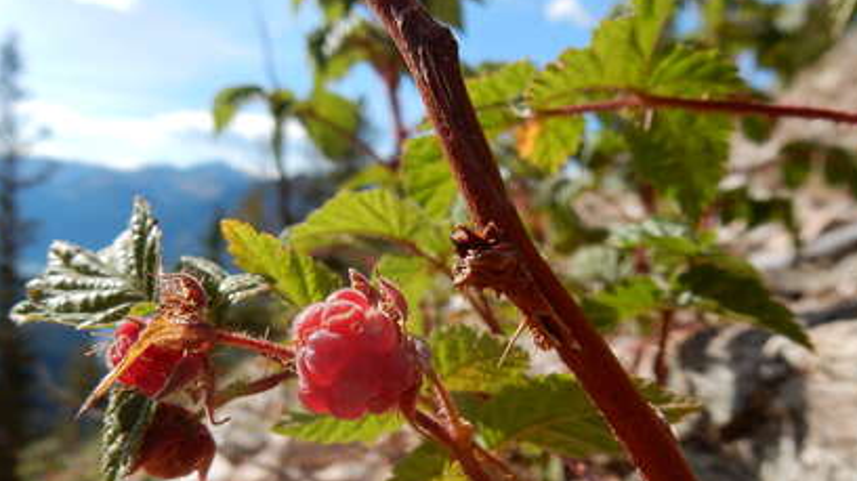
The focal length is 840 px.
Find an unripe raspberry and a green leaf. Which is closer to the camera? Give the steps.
Unripe raspberry: at (351, 356), depth ~ 6.7 cm
Green leaf: at (372, 223), depth ~ 12.0 cm
Depths: 6.7 < 12.0
Answer: unripe raspberry
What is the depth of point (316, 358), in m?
0.067
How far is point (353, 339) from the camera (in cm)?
6.7
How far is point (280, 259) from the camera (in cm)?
8.6
